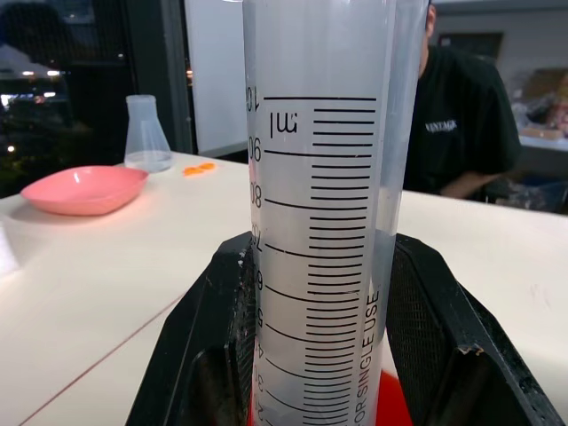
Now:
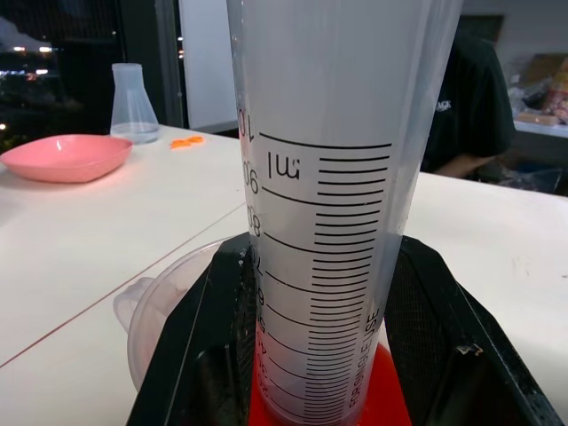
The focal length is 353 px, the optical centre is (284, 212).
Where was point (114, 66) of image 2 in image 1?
[128, 98]
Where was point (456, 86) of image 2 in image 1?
[461, 106]
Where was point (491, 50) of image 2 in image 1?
[494, 70]
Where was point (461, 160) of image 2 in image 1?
[469, 177]
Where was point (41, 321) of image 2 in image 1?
[73, 364]
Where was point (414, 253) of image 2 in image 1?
on the gripper
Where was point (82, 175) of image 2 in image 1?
[101, 208]
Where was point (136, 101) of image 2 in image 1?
[149, 131]
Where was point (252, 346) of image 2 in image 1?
on the gripper
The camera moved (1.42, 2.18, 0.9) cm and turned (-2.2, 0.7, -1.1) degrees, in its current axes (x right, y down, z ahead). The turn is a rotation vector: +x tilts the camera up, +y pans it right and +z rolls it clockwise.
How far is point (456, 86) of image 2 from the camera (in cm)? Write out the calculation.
In image 1: (461, 106)
Lens distortion: small
Corrected for the turn = (461, 106) rotated by (2.2, -0.7, 1.1) degrees = (460, 95)
Disparity in y = 95 - 86 = 9 px, too small to triangulate
Depth ~ 87.4 cm
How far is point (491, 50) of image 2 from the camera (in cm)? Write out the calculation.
In image 1: (494, 70)
Lens distortion: small
Corrected for the turn = (494, 70) rotated by (2.2, -0.7, 1.1) degrees = (494, 59)
Disparity in y = 59 - 50 = 9 px, too small to triangulate
Depth ~ 85.7 cm
